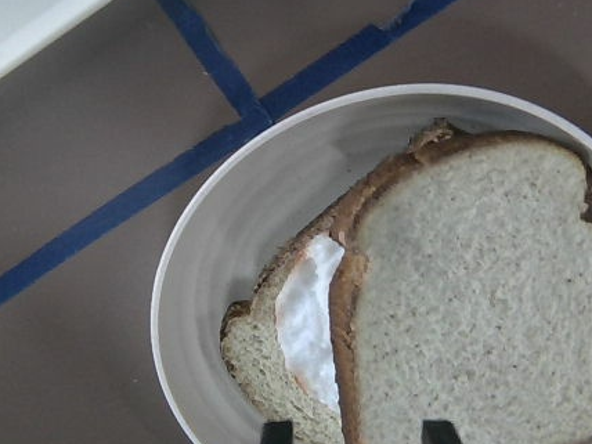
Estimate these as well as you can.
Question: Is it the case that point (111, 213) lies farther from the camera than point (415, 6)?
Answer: Yep

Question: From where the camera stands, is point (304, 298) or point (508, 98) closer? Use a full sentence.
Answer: In the depth comparison of point (304, 298) and point (508, 98), the closer one is point (508, 98).

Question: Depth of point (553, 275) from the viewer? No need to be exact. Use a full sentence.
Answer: As far as I can tell, point (553, 275) is 9 inches from the camera.

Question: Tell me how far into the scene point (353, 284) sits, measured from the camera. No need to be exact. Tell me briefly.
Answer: The camera sees point (353, 284) at a depth of 9 inches.

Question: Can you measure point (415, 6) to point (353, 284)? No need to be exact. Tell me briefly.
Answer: The Euclidean distance from point (415, 6) to point (353, 284) measures 4 inches.

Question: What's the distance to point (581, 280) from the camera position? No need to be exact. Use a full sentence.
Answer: The estimated depth of point (581, 280) from the camera is 9 inches.

